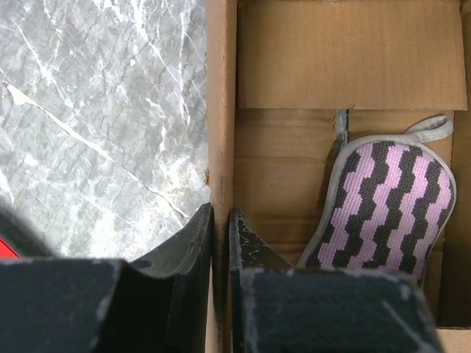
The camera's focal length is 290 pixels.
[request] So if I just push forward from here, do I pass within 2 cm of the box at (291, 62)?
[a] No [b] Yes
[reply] [a]
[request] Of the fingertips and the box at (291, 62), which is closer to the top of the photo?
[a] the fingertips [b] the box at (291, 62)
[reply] [b]
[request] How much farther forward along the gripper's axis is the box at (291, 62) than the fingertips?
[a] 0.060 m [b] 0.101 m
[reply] [b]
